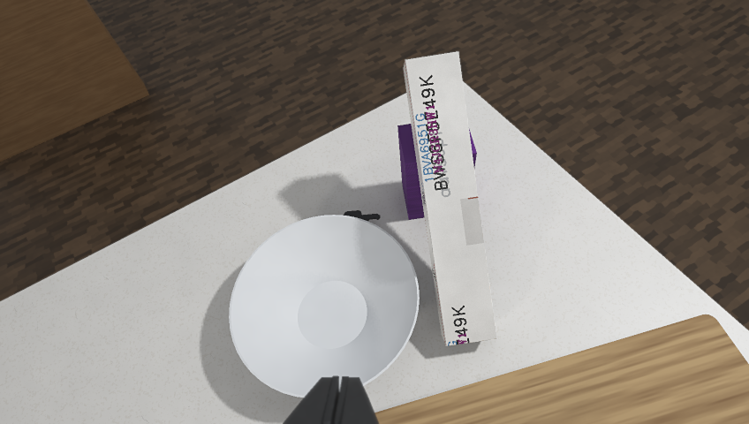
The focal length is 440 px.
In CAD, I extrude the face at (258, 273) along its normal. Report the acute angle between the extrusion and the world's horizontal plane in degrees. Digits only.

46

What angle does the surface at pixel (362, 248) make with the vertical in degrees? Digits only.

48

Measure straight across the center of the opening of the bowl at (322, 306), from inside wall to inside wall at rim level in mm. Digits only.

163

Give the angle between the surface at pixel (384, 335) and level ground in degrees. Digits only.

42

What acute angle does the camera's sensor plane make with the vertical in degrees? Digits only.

57

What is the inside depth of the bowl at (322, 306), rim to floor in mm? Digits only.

44

